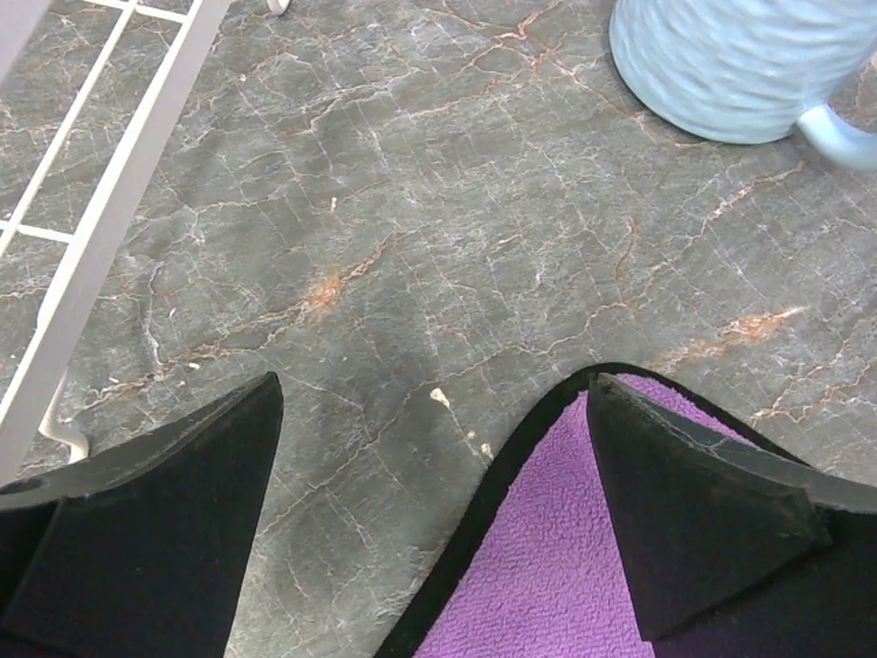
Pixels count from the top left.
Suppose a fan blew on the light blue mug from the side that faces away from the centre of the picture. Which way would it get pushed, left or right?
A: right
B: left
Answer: B
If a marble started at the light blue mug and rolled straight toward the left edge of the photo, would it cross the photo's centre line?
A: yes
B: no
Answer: A
